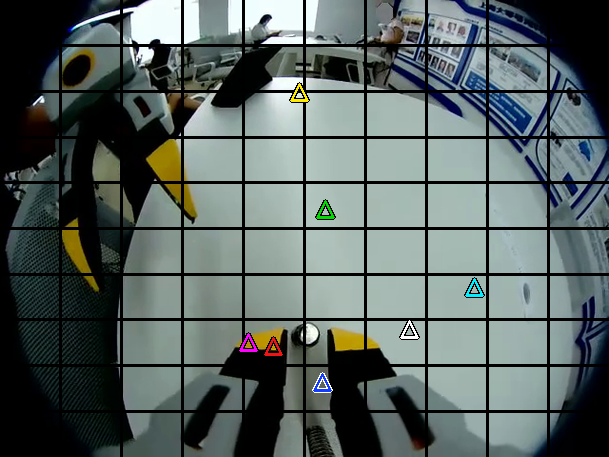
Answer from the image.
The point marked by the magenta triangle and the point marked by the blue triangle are 8.9 cm apart.
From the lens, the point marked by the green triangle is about 21.4 cm away.
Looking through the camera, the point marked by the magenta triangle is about 8.4 cm away.
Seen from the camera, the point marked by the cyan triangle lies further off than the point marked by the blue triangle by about 5.2 cm.
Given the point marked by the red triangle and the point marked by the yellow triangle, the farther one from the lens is the point marked by the yellow triangle.
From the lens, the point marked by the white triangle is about 15.5 cm away.
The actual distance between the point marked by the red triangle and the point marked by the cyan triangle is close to 24.5 cm.
